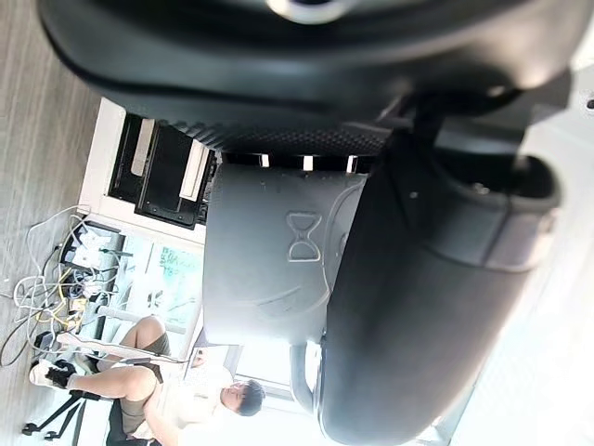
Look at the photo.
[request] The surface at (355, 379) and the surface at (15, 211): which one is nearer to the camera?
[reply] The surface at (355, 379)
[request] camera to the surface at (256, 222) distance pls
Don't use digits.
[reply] Eight centimetres
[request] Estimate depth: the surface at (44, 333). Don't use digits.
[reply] One hundred forty-one centimetres
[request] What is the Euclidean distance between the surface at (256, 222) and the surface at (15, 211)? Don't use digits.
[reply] One hundred forty-seven centimetres
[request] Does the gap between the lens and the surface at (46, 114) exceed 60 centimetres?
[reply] Yep
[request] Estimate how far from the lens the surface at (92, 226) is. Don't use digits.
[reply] One hundred forty-eight centimetres
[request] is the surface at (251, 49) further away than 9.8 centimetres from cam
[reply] Nope
